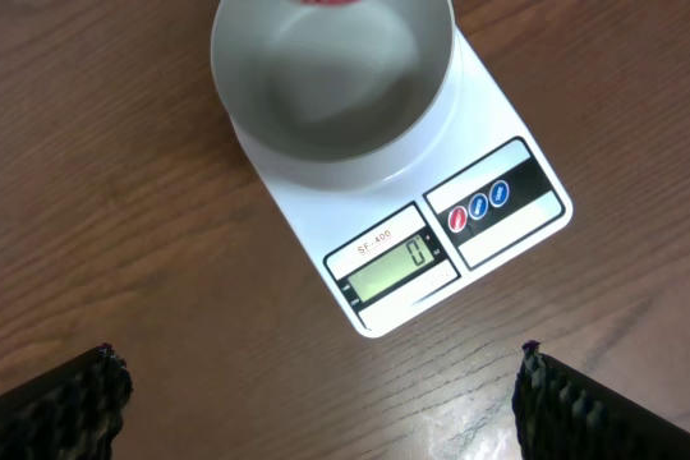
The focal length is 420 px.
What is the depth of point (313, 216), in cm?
26.0
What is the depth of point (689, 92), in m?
0.25
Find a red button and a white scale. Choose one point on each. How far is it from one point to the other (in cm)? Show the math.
Red button: pixel (458, 216), depth: about 25.2 cm
White scale: pixel (406, 229), depth: about 25.4 cm
Offset in the image plane: about 3.1 cm
Depth offset = 25.4 - 25.2 = 0.2 cm
Distance = sqrt(offset in the image plane^2 + depth offset^2) = sqrt(3.1^2 + 0.2^2) = 3.1 cm
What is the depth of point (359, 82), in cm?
24.1
